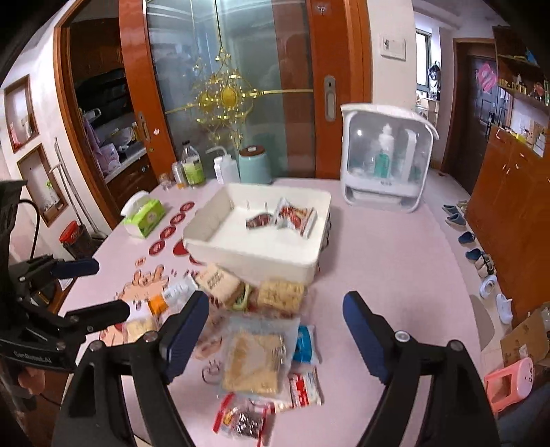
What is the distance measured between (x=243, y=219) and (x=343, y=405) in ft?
1.73

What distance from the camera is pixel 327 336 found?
13.38 inches

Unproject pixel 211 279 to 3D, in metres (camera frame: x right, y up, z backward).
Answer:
(-0.139, -0.092, -0.436)

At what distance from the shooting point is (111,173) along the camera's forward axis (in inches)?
46.04

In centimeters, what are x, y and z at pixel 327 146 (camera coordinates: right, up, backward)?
(18.4, 32.0, -68.0)

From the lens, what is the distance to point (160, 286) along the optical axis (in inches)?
17.78

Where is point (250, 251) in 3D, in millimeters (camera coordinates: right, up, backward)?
(-63, -36, -513)

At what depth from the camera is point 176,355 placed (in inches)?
2.66

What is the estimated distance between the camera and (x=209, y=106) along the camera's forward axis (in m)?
0.66

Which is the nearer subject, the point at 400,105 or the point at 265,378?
the point at 265,378

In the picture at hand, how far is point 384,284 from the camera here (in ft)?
1.32

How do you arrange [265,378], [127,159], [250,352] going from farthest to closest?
1. [127,159]
2. [250,352]
3. [265,378]

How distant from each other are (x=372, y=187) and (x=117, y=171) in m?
1.68

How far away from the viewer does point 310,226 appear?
1.767 feet

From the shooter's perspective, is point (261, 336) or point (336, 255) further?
point (336, 255)

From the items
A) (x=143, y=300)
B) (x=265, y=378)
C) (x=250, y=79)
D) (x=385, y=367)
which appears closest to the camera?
(x=385, y=367)

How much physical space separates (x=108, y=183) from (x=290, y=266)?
1551 millimetres

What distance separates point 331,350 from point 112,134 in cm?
210.9

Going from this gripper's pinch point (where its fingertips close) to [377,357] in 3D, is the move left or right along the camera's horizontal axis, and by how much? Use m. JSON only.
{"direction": "right", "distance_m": 0.039}

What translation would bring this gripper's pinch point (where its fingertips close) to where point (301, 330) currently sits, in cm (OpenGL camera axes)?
(4.4, -12.8, -21.0)

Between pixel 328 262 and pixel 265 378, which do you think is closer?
pixel 265 378

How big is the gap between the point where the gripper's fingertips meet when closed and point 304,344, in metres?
0.23

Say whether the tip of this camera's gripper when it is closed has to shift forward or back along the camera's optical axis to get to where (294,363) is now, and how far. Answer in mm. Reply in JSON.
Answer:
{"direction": "forward", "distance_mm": 179}

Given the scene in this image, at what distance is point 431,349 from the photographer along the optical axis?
0.06 metres

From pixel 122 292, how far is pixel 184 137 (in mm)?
655

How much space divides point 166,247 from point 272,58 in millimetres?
692

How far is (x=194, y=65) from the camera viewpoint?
535 millimetres
